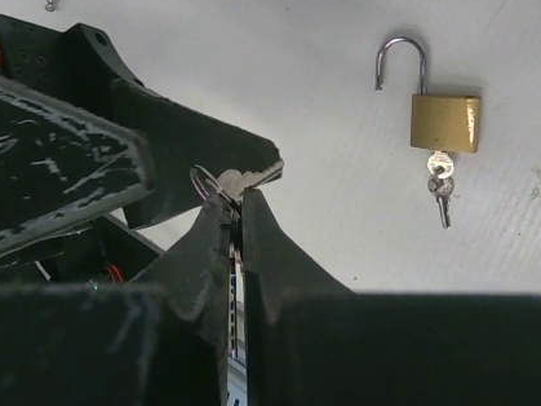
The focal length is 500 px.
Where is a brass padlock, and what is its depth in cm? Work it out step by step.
Location: (443, 120)
Edge pixels: (411, 136), (480, 102)
Span in pixels = sqrt((480 - 411)^2 + (136 - 102)^2) = 77 px
Physical span: about 4.1 cm
Distance from the camera = focal length * physical span / span in pixels = 500 * 4.1 / 77 = 26.6 cm
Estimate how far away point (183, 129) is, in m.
0.210
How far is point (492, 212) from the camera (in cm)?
29.0
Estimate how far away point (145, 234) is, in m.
0.463
